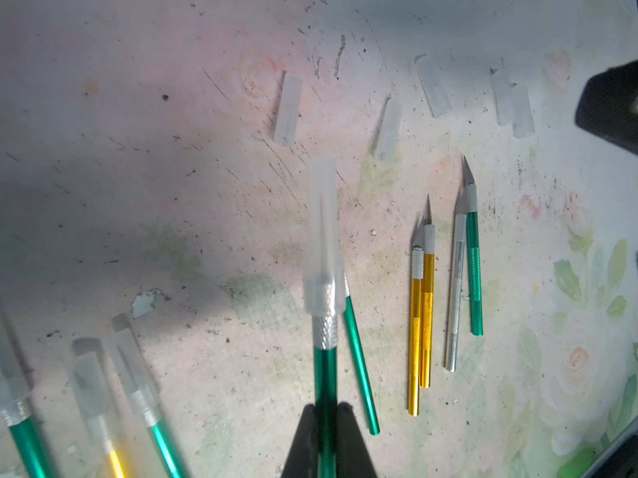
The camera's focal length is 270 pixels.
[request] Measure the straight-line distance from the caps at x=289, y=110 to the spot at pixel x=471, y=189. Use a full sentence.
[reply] The caps at x=289, y=110 and the spot at pixel x=471, y=189 sit about 145mm from each other.
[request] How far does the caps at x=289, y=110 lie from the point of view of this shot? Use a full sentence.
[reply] From where the picture was taken, the caps at x=289, y=110 is about 169mm away.
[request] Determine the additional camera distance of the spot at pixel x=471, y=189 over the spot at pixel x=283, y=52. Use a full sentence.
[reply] Subtracting the depth of the spot at pixel x=283, y=52 from that of the spot at pixel x=471, y=189 gives 35mm.
